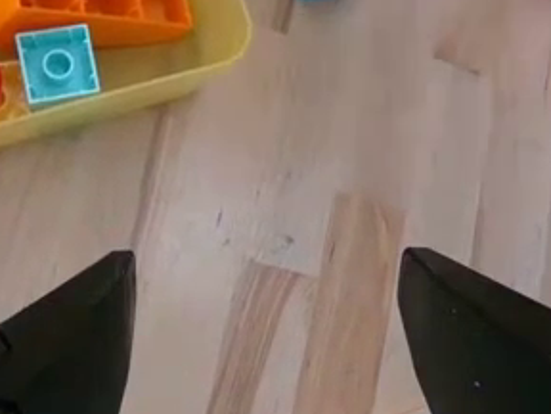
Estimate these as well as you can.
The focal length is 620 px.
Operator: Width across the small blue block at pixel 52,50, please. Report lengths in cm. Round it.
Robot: It's about 3 cm across.
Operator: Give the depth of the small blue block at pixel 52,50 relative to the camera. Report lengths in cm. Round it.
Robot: 28 cm from the camera.
